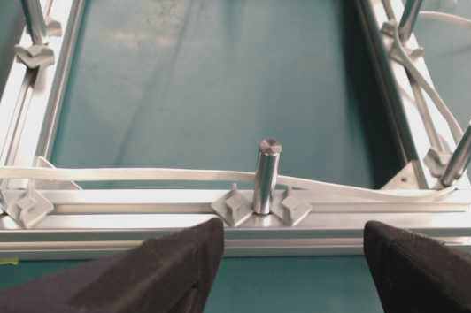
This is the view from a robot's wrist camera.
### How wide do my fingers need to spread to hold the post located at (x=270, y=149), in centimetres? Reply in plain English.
From the image, the width of the post located at (x=270, y=149) is estimated at 1.2 centimetres.

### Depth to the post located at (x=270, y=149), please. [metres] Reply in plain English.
The distance from the camera to the post located at (x=270, y=149) is 0.290 metres.

